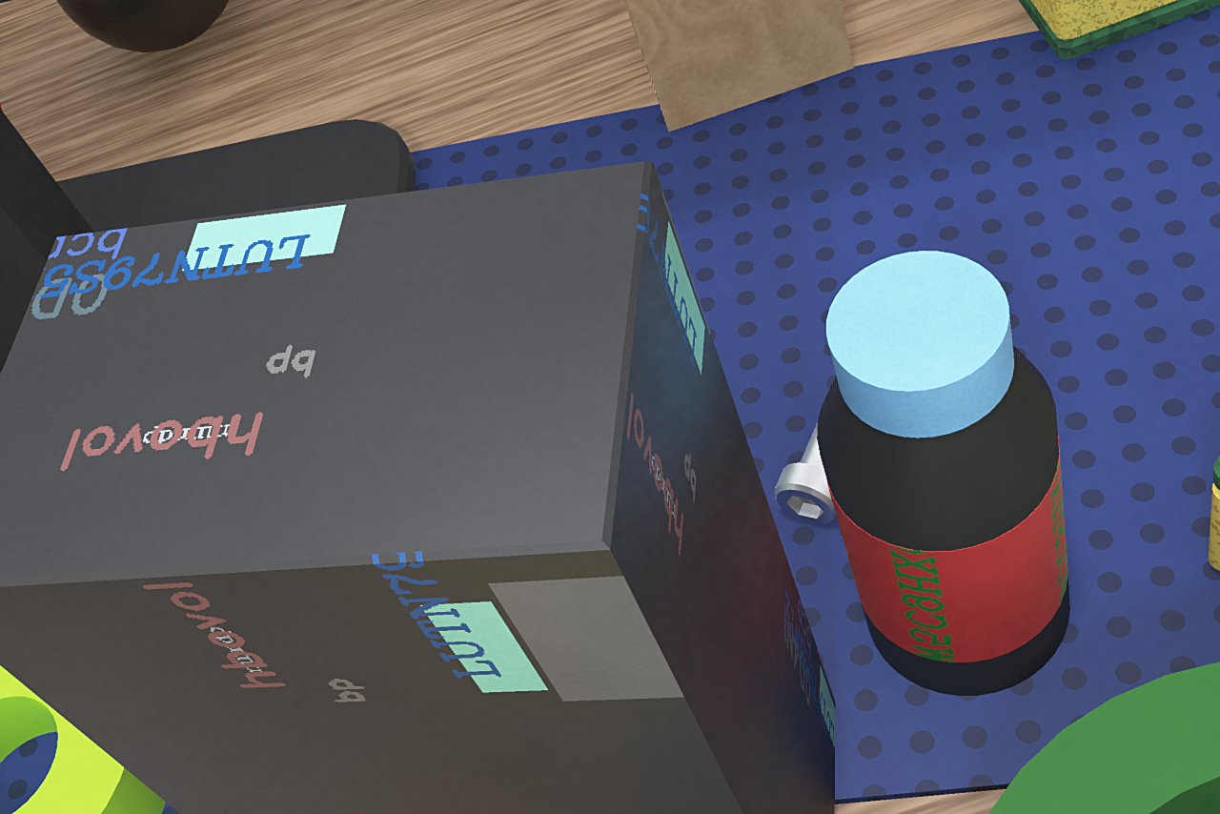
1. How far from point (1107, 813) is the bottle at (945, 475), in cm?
6.0
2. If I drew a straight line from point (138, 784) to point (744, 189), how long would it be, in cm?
21.6
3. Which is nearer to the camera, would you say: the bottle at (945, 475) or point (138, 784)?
bottle at (945, 475)
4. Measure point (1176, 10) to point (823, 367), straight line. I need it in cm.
14.2
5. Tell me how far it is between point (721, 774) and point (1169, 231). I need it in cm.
22.3
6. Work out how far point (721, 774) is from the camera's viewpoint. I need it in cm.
21.4
